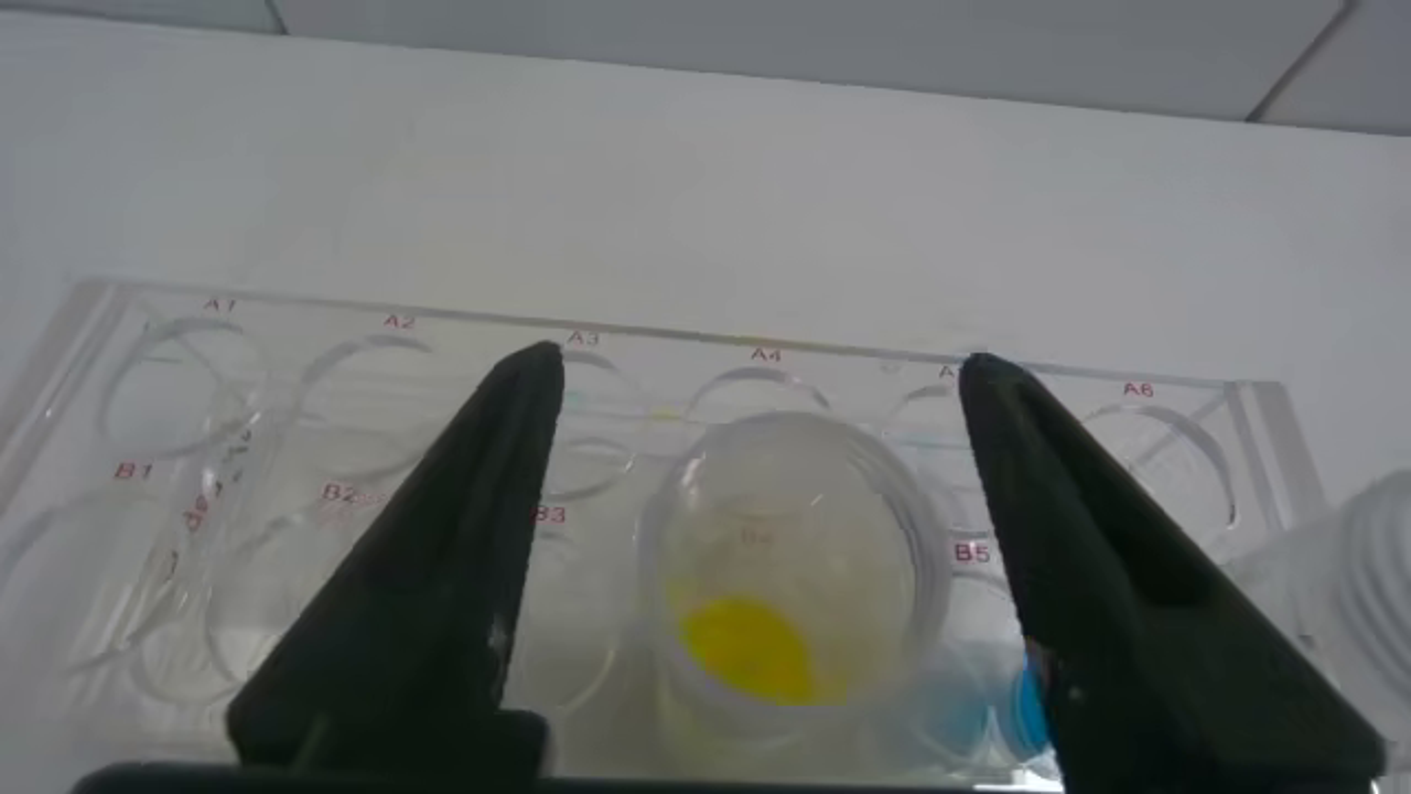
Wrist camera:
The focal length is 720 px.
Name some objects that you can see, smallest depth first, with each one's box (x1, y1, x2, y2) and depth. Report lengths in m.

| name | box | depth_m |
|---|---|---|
| clear plastic cup | [639, 412, 950, 772] | 0.132 |
| clear plastic cup | [864, 642, 992, 785] | 0.172 |
| clear acrylic rack | [0, 280, 1323, 785] | 0.179 |

